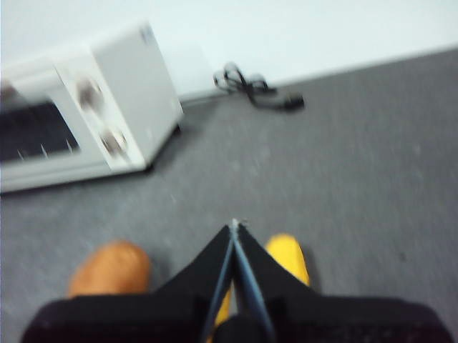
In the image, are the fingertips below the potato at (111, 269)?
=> No.
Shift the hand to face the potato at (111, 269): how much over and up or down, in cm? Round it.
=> 11 cm to the left and 11 cm down, roughly.
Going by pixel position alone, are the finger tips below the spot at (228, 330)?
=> No.
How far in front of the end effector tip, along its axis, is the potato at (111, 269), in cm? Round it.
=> 12 cm more.
